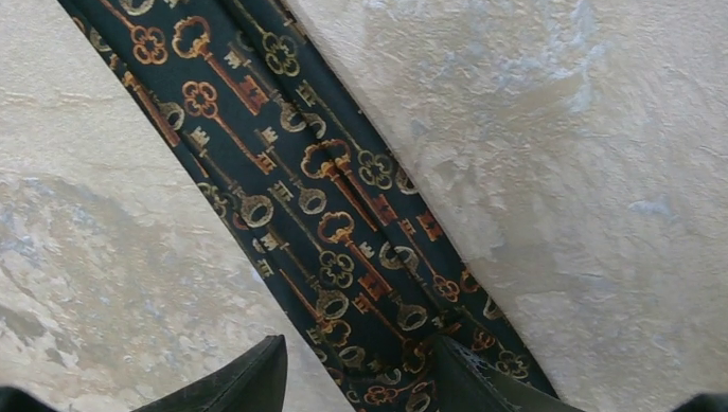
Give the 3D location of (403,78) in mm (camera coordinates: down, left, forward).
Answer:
(-35, -11, 128)

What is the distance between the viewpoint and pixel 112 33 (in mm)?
134

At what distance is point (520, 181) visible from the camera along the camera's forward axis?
0.132m

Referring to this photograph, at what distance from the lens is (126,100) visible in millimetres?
144

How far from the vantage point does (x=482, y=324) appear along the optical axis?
147 millimetres

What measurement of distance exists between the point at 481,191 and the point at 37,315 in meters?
0.178

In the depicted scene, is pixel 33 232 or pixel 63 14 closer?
pixel 63 14

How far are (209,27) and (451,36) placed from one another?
6.7 centimetres

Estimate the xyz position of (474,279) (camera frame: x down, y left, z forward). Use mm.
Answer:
(23, -35, 144)

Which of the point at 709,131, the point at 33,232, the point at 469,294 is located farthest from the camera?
the point at 33,232

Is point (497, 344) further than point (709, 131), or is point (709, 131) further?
point (497, 344)

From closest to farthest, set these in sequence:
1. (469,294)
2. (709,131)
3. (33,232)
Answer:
(709,131), (469,294), (33,232)

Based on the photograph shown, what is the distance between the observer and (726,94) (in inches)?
4.55

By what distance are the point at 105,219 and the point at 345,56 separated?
0.335ft

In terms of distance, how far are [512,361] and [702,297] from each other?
5.9cm

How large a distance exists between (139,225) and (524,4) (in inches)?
5.41

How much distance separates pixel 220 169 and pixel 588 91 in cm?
10.7

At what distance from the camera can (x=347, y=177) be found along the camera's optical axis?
0.138 m

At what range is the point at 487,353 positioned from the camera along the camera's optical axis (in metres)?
0.150

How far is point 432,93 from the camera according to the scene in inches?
5.03

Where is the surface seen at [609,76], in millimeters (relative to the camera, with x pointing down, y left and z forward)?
(-33, -63, 119)

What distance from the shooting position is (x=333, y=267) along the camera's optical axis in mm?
147

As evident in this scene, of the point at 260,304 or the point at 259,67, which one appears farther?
the point at 260,304
